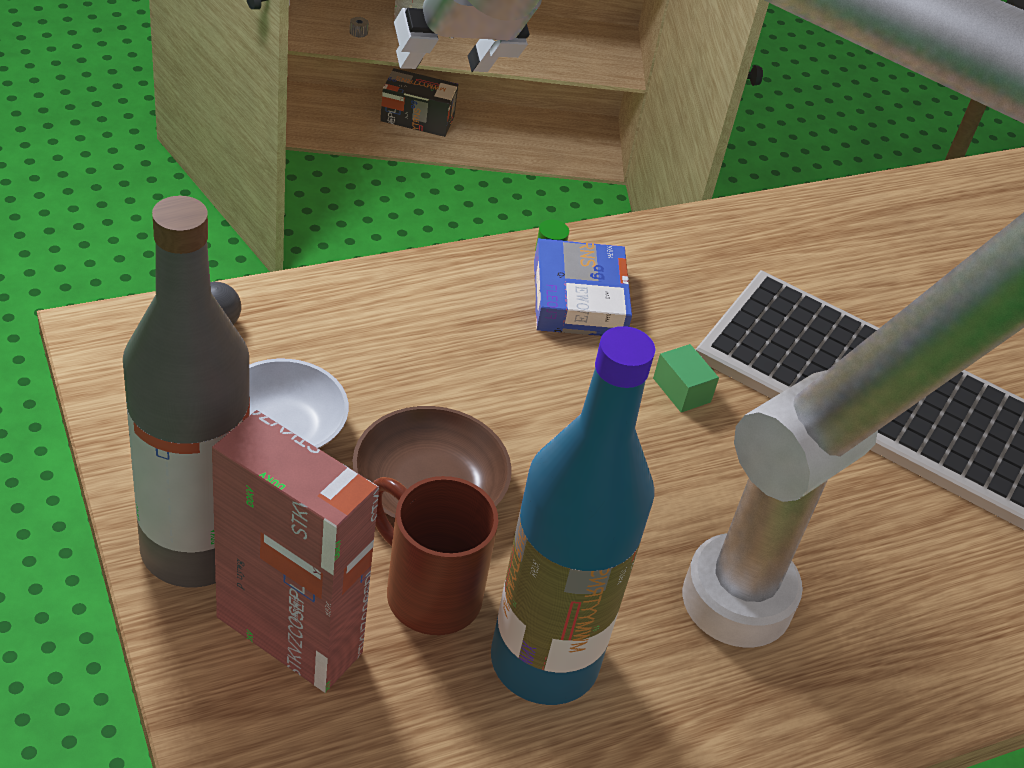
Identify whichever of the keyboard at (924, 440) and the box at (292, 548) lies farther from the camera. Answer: keyboard
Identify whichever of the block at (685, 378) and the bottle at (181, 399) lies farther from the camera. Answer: block
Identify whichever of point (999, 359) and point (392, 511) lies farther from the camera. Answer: point (999, 359)
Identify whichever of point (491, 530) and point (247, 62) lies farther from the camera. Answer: point (247, 62)
